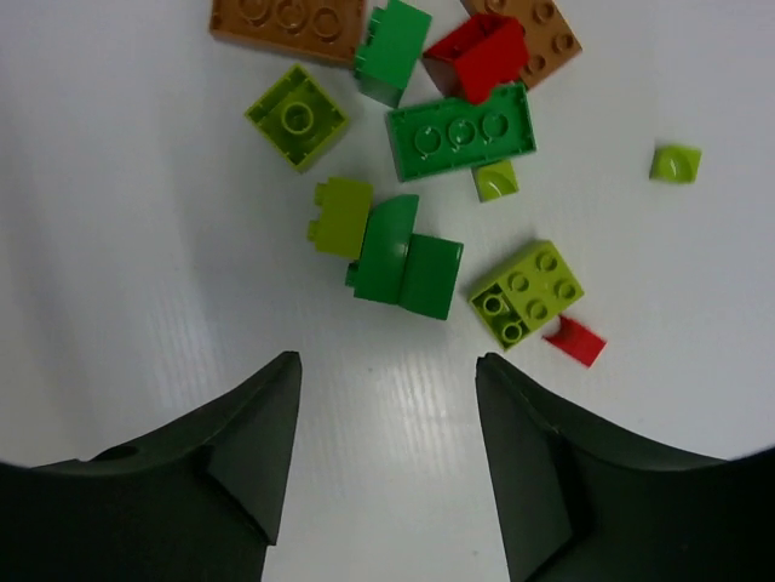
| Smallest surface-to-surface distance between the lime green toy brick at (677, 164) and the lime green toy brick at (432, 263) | 11 cm |
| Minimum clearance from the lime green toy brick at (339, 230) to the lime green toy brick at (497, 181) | 5 cm |
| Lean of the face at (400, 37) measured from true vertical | 90 deg |
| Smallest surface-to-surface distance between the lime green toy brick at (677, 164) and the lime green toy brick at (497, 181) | 7 cm |
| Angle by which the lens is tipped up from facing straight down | 8 deg |
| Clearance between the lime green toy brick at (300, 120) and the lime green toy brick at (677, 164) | 15 cm |
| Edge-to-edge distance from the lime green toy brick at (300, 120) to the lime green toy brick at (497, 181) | 6 cm |
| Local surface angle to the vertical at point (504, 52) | 62 deg |
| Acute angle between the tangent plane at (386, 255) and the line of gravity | 86 deg |
